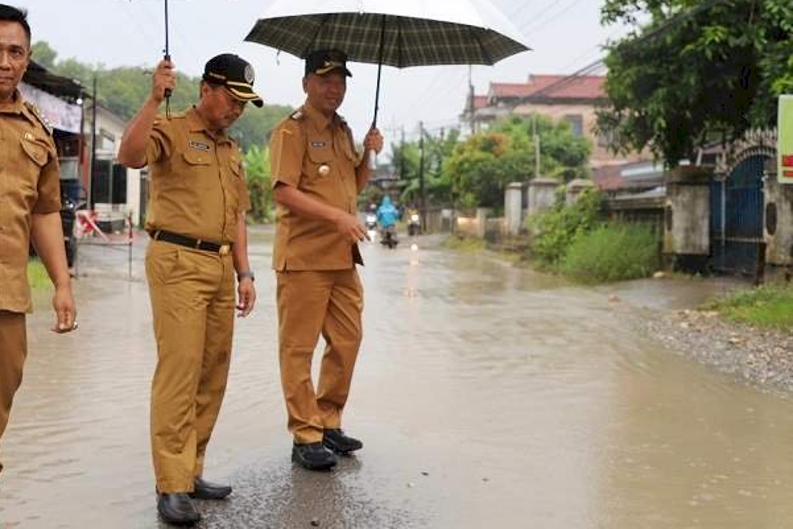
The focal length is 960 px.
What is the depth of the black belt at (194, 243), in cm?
380.3
